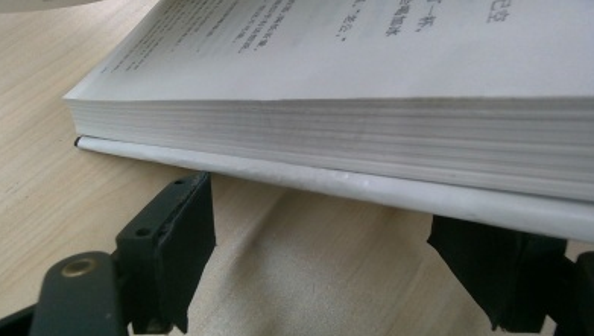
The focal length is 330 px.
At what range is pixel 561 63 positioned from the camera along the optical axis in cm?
4.1

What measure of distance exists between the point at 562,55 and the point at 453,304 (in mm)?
88

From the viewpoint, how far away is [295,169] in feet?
0.227

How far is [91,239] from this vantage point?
5.17 inches

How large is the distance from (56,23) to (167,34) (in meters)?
0.143

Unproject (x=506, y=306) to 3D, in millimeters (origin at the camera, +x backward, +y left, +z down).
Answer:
(-66, -42, 28)

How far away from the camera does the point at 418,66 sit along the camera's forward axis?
5.2 cm

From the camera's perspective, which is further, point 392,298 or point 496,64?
point 392,298

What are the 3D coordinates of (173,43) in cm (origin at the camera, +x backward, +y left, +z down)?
(-10.5, 4.0, -4.0)

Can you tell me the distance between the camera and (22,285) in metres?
0.125

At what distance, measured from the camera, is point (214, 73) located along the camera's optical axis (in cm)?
8.1

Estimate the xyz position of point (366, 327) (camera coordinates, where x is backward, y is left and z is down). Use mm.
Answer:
(-105, -22, 51)

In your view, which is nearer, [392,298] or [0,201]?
[392,298]

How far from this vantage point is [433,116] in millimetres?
48

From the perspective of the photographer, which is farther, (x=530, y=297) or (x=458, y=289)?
(x=458, y=289)

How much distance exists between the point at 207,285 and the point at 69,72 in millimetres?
148

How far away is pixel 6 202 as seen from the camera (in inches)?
5.64

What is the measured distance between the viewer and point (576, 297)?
5.9cm

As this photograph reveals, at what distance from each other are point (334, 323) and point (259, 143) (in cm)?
6.9

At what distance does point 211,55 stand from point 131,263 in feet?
0.183

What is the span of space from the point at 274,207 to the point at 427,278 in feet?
0.196

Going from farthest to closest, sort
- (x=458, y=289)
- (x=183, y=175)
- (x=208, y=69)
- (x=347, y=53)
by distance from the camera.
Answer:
(x=183, y=175) → (x=458, y=289) → (x=208, y=69) → (x=347, y=53)

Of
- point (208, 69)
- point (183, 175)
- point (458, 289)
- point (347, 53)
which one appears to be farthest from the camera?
point (183, 175)
